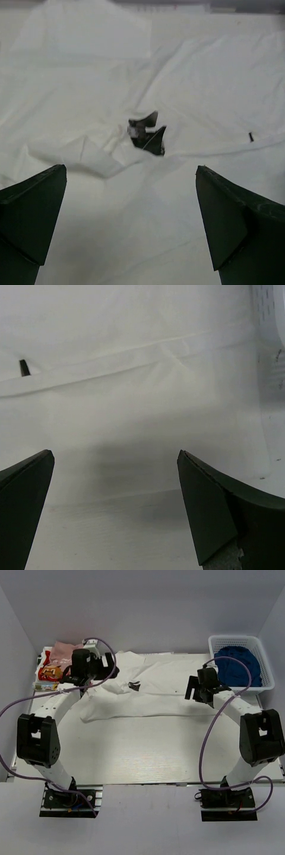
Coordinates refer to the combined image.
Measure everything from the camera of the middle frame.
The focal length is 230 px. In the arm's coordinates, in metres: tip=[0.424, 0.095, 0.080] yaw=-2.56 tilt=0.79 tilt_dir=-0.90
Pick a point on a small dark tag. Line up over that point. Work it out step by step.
Small dark tag: pixel (23, 367)
Where the gripper would land: (124, 441)
Error right in the picture ≈ -0.094 m
Error up in the picture ≈ 0.067 m
Picture right, in the arm's axes = (cos(yaw), sin(yaw)) = (cos(-2.56), sin(-2.56)) = (-0.836, -0.549)
Picture up, in the arm's axes = (-sin(yaw), cos(yaw)) = (0.549, -0.836)
Move = error right × picture right + error up × picture up = -0.094 × (-0.836, -0.549) + 0.067 × (0.549, -0.836) = (0.115, -0.004) m
New position = tip + move = (0.424, 0.095) + (0.115, -0.004) = (0.539, 0.091) m
Distance to move = √(0.115² + (-0.004)²) = 0.115 m
Lined up before the move (within 0.02 m)? 0.115 ≥ 0.02, so no
